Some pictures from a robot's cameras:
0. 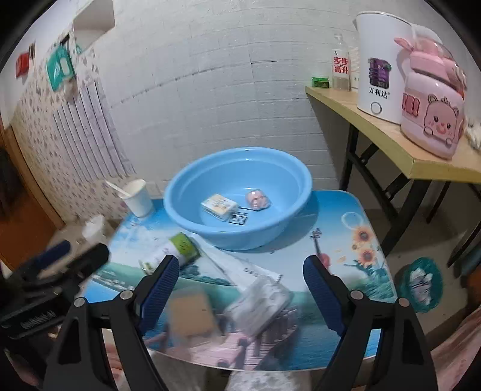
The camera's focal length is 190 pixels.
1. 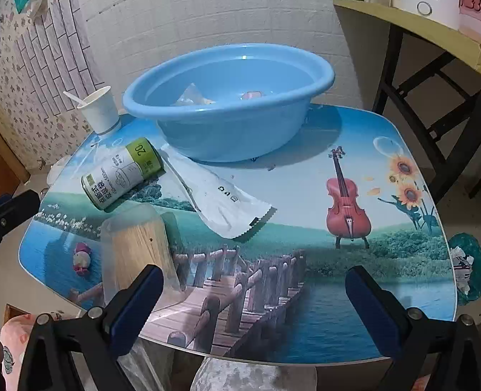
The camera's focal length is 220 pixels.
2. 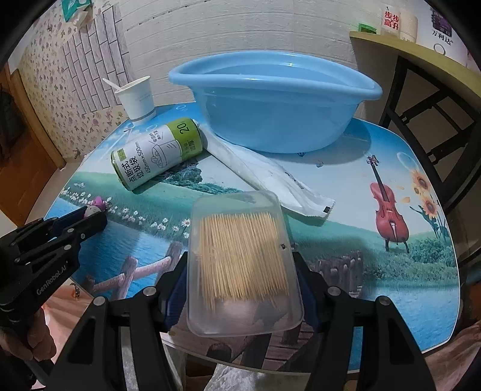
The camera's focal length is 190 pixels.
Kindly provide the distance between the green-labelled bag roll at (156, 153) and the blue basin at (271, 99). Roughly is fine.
about 11 cm
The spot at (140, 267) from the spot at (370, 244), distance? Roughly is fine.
about 19 cm
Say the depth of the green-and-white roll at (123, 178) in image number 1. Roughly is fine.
about 22 cm
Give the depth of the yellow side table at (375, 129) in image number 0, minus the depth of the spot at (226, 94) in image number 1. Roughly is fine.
-14 cm
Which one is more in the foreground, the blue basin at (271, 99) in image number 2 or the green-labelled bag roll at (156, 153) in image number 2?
the blue basin
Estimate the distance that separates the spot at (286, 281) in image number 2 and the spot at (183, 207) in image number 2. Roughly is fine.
about 11 cm
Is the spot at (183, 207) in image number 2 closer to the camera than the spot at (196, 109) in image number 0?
yep
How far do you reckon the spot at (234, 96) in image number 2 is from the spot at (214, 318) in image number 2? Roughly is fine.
about 15 cm
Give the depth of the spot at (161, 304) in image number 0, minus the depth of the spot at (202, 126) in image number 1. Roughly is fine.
-11 cm
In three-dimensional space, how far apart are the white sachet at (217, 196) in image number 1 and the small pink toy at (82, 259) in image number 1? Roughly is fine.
about 16 cm
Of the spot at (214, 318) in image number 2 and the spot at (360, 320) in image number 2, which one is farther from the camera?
the spot at (214, 318) in image number 2
